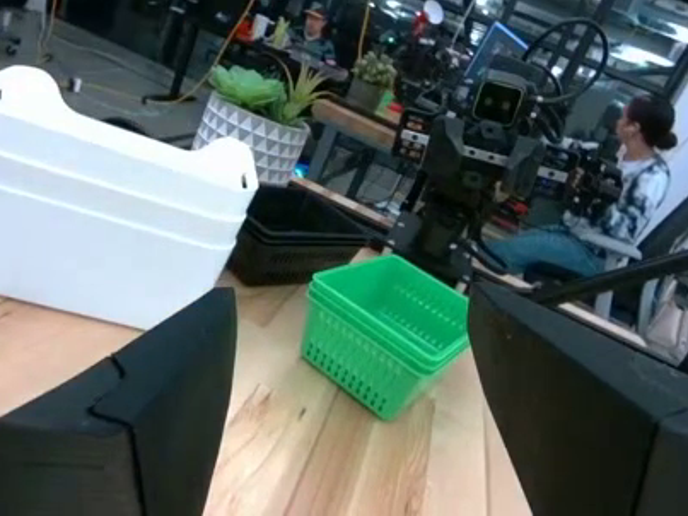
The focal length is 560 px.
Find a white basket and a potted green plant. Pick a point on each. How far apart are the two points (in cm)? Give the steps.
White basket: at (34, 250), depth ≈ 36.2 cm
Potted green plant: at (255, 111), depth ≈ 67.0 cm
Gap in the image plane ≈ 19.0 cm
Depth gap = 67.0 - 36.2 = 30.8 cm
Distance = √(gap in the image plane² + depth gap²) = √(19.0² + 30.8²) = 36.2 cm
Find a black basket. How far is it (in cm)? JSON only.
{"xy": [301, 240], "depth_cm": 52.8}
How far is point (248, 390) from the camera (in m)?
0.386
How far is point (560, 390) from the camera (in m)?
0.074
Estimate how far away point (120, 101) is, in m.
4.209
